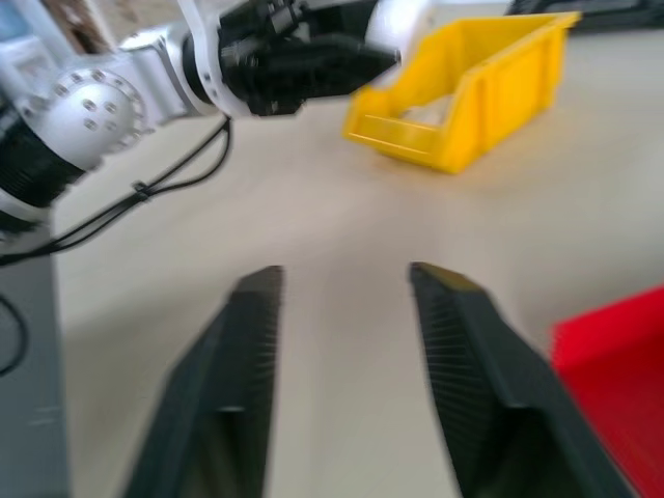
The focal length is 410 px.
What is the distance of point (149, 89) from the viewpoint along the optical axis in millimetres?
252

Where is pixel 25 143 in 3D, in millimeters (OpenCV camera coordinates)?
(-172, -60, 231)

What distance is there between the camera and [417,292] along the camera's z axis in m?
0.096

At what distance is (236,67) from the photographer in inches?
9.01

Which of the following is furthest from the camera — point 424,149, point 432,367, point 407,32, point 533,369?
point 424,149

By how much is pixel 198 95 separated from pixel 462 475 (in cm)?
25.2

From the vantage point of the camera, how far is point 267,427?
0.070 m

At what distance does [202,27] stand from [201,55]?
14 millimetres

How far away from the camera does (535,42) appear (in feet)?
1.022

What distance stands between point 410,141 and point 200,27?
18.0cm

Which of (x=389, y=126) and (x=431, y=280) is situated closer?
(x=431, y=280)

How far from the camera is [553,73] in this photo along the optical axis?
1.142ft

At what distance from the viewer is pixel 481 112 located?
312mm

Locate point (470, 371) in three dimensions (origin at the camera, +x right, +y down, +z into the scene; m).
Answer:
(0.023, 0.019, 0.064)

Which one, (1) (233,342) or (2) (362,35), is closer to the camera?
(1) (233,342)

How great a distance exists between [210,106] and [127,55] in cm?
5.5

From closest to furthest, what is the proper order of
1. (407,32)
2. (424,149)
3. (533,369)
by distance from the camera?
(533,369) < (407,32) < (424,149)

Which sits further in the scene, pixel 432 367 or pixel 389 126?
pixel 389 126

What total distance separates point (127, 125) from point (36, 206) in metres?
0.079

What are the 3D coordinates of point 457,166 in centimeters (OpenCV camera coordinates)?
(10.3, -6.5, 32.5)

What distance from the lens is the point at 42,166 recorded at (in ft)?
0.792

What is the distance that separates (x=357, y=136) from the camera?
0.369 m

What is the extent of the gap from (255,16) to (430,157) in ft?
0.550
